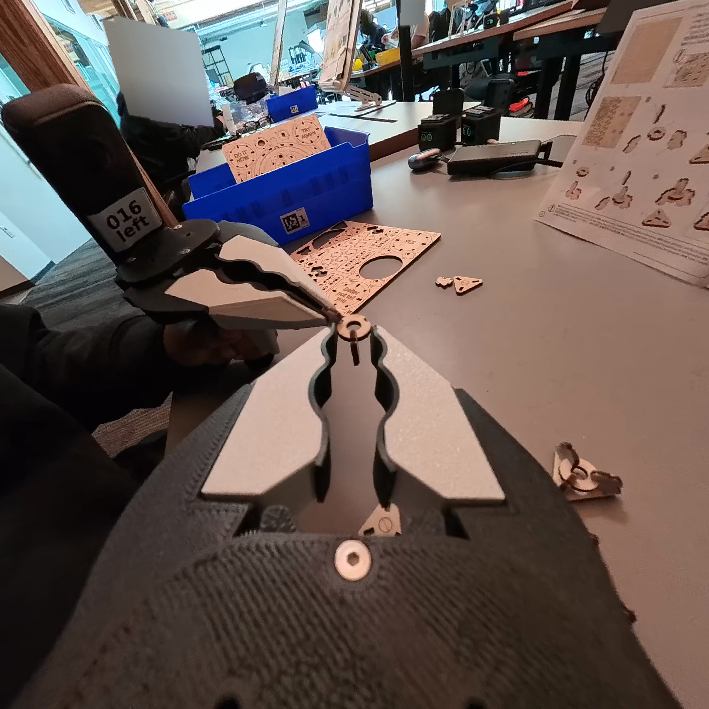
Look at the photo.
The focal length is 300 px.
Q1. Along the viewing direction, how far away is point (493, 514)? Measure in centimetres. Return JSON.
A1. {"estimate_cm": 6.0}

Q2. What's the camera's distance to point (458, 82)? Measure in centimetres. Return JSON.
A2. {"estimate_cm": 267.7}

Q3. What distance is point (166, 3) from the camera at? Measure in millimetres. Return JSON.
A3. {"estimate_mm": 4270}

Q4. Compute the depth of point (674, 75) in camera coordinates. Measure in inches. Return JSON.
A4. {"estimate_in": 9.2}

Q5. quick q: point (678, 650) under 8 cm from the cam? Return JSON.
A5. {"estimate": false}

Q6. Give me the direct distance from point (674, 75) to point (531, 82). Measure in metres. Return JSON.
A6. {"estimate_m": 2.941}

